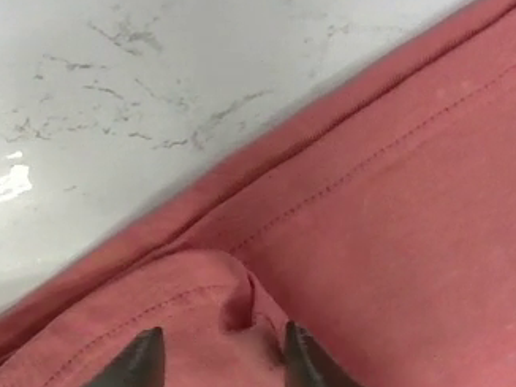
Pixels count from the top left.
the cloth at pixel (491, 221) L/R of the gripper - right
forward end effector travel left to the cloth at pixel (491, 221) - 2.0 inches
